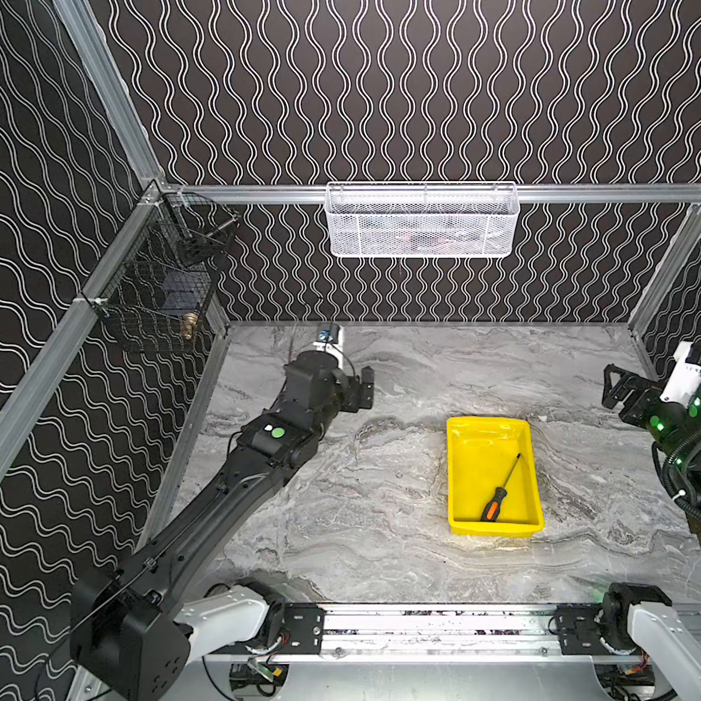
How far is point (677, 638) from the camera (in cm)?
57.1
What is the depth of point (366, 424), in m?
1.027
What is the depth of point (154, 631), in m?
0.389
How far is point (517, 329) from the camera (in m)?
1.231
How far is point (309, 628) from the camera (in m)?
0.755
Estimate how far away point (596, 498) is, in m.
0.917
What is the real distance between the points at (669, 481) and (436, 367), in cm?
67.2
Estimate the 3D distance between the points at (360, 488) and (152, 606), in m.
0.553
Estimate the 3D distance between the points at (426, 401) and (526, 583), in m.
0.448
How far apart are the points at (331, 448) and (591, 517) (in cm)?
57.0
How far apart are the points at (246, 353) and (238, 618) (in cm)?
72.8
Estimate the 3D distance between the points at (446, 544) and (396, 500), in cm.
13.2
